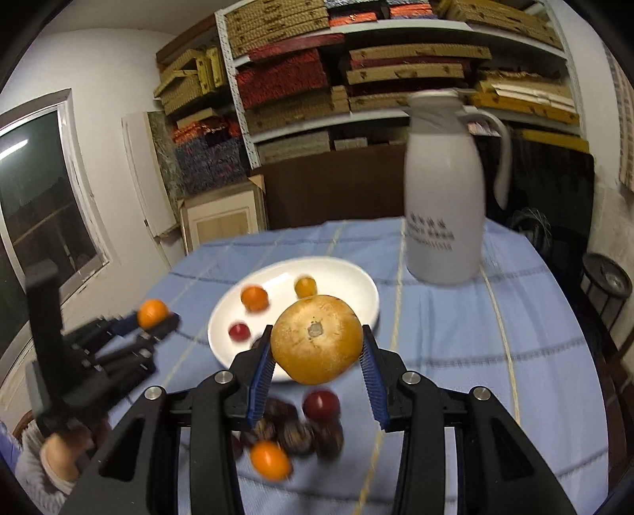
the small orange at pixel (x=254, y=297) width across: 1.8 inches
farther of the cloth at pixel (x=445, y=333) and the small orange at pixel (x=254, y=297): The small orange
